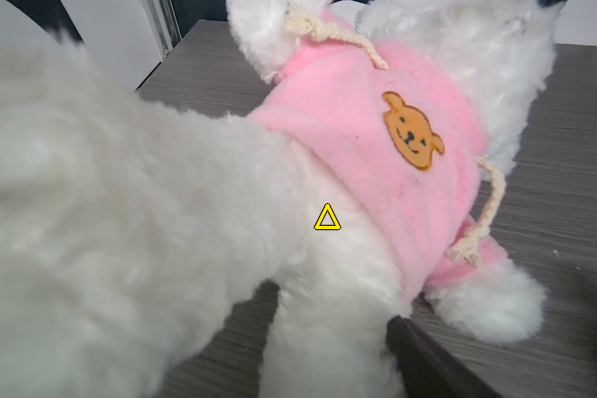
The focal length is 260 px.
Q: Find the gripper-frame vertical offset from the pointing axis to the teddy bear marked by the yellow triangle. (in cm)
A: A correction of 3.7 cm up.
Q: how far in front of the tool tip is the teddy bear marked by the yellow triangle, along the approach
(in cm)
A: 1.9 cm.
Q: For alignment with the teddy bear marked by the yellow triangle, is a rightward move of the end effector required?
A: yes
